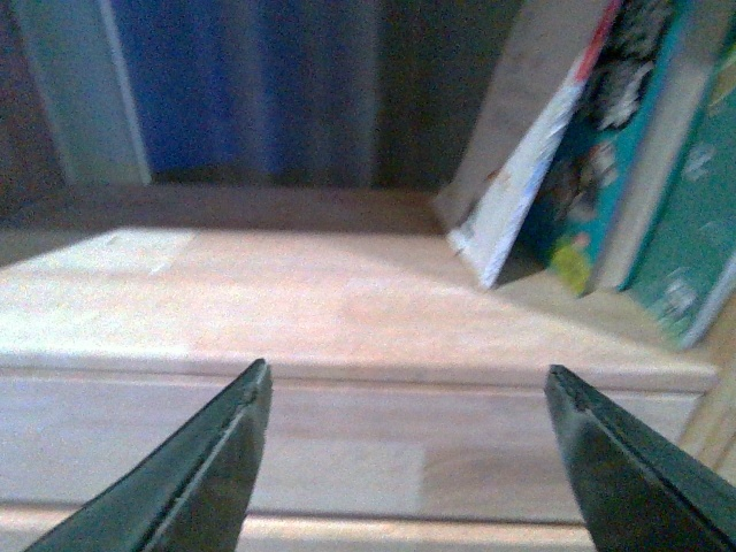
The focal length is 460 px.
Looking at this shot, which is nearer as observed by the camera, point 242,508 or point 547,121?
point 242,508

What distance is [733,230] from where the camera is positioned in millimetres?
248

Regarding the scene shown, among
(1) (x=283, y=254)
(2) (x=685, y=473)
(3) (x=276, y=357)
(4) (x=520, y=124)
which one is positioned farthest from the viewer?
(1) (x=283, y=254)

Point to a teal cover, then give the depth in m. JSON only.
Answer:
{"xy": [690, 230], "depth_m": 0.278}

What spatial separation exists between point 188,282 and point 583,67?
0.30 meters

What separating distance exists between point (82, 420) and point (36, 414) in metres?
0.03

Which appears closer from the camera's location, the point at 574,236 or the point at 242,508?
the point at 242,508

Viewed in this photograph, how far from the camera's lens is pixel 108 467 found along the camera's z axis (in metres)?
0.32

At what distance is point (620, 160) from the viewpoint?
11.29 inches

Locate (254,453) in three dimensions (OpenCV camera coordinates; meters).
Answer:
(-0.022, 0.034, 0.090)

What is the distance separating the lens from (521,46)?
0.35 meters

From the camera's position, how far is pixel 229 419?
0.08 metres

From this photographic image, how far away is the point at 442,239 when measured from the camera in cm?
41.4

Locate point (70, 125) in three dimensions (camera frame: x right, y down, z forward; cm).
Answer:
(-35.4, -18.6, 54.1)

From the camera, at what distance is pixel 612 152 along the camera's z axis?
29.3cm

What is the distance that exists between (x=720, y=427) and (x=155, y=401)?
0.35 metres

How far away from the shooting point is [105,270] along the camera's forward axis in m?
0.35

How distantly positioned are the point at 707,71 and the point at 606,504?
284 mm

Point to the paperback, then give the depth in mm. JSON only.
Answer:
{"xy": [531, 151], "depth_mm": 303}
